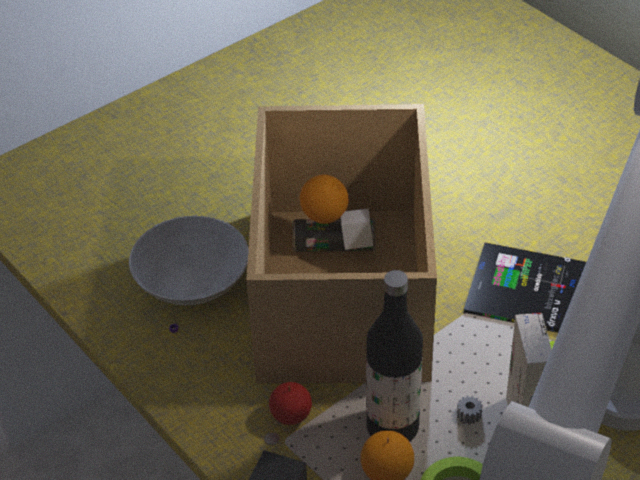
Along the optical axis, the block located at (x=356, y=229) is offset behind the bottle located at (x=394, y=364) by 0.31 metres.
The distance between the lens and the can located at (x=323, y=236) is 2.14 metres.
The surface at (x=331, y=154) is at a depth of 2.15 metres.
